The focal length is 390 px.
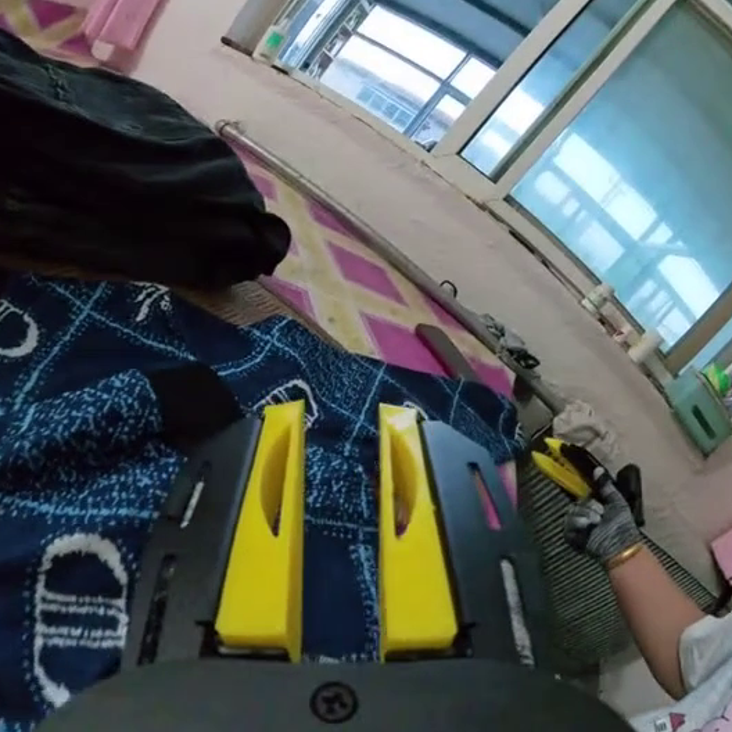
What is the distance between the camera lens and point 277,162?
1054mm

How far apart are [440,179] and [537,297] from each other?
421 mm

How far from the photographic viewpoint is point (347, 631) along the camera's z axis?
0.680 feet

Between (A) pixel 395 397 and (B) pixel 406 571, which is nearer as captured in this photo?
(B) pixel 406 571

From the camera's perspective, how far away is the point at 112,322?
27.6 cm

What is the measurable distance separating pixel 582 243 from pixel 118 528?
1.329 meters

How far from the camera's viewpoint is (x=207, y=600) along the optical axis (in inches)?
2.36

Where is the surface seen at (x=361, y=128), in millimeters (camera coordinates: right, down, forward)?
(-8, -689, 1025)

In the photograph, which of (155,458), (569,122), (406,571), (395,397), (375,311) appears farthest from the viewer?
(569,122)

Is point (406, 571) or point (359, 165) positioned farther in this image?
point (359, 165)

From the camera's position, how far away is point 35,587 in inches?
4.67

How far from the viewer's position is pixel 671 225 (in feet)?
3.264

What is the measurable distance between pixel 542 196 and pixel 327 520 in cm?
120.6

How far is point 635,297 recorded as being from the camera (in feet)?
3.589

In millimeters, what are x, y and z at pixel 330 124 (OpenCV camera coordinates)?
(-98, -722, 1046)

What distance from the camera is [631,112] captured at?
92.1 cm

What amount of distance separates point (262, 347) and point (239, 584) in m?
0.321

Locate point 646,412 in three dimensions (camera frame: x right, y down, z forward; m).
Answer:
(0.855, 0.122, 1.009)

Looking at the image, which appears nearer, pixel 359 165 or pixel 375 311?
pixel 375 311

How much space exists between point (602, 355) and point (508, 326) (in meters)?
0.293

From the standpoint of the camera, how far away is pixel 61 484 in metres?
0.164

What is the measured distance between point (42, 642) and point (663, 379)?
1.478m

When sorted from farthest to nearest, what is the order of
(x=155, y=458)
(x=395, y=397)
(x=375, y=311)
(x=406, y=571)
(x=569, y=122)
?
(x=569, y=122)
(x=375, y=311)
(x=395, y=397)
(x=155, y=458)
(x=406, y=571)
